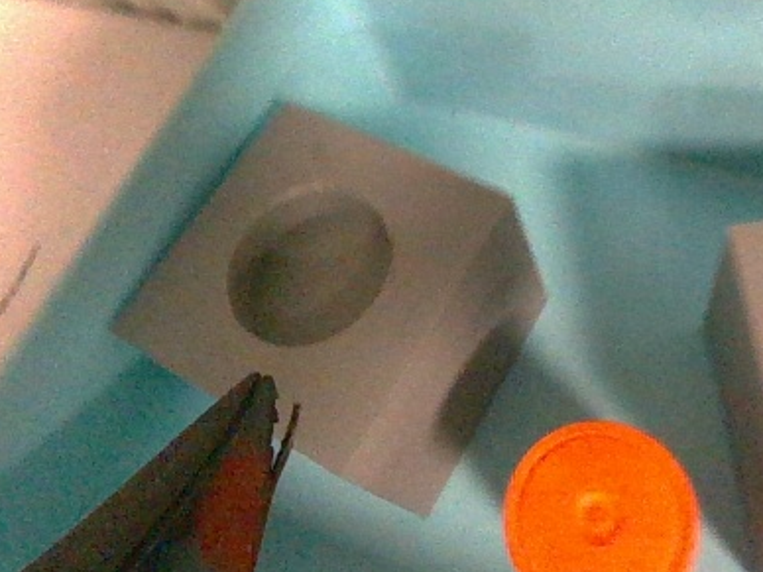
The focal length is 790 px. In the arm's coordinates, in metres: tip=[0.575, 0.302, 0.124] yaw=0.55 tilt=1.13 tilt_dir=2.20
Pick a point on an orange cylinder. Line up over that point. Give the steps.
Orange cylinder: pixel (600, 521)
Spot straight below the gripper: (598, 538)
Offset right in the picture ≈ 0.001 m
Offset up in the picture ≈ 0.004 m
Picture right, in the arm's axes = (cos(yaw), sin(yaw)) = (cos(0.55), sin(0.55)) = (0.853, 0.523)
Picture up, in the arm's axes = (-sin(yaw), cos(yaw)) = (-0.523, 0.853)
Move = offset right · picture right + offset up · picture up = 0.001 · (0.853, 0.523) + 0.004 · (-0.523, 0.853) = (-0.001, 0.004) m
Goal = tip + move = (0.575, 0.302) + (-0.001, 0.004) = (0.574, 0.306) m
Length of the move = √((-0.001)² + 0.004²) = 0.004 m
Lined up before the move (within 0.02 m)? 0.004 < 0.02, so yes
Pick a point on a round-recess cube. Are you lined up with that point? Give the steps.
Round-recess cube: pixel (339, 293)
Spot straight below the gripper: (598, 538)
Offset right in the picture ≈ -0.070 m
Offset up in the picture ≈ 0.068 m
Picture right, in the arm's axes = (cos(yaw), sin(yaw)) = (cos(0.55), sin(0.55)) = (0.853, 0.523)
Picture up, in the arm's axes = (-sin(yaw), cos(yaw)) = (-0.523, 0.853)
Move = offset right · picture right + offset up · picture up = -0.070 · (0.853, 0.523) + 0.068 · (-0.523, 0.853) = (-0.095, 0.021) m
Goal = tip + move = (0.575, 0.302) + (-0.095, 0.021) = (0.480, 0.323) m
Length of the move = √((-0.095)² + 0.021²) = 0.097 m
Lined up (within 0.02 m)? 0.097 ≥ 0.02, so no
